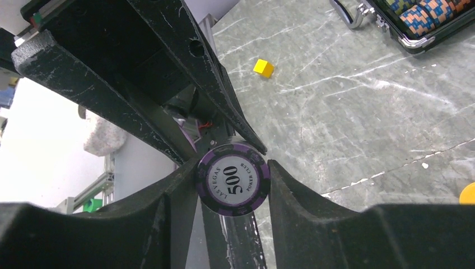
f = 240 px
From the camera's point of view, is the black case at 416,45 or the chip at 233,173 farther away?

the black case

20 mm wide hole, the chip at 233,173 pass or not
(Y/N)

N

